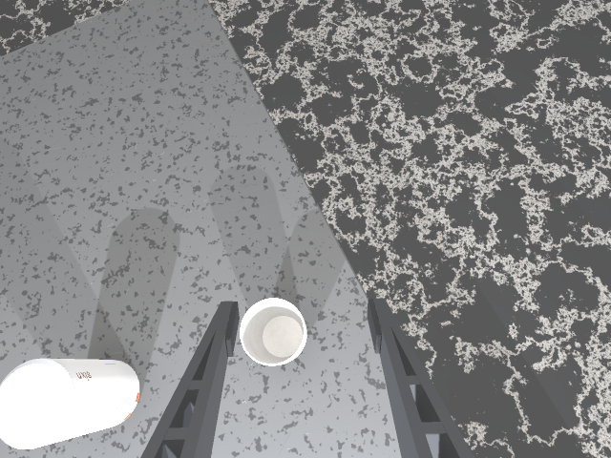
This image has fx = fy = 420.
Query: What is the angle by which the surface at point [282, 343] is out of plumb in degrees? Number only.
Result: 90
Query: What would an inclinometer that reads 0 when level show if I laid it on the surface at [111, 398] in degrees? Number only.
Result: 90
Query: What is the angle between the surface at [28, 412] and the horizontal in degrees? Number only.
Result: 0
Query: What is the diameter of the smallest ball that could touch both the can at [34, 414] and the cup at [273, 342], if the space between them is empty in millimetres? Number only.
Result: 128
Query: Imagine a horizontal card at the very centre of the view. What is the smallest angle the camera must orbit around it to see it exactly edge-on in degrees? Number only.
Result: 72
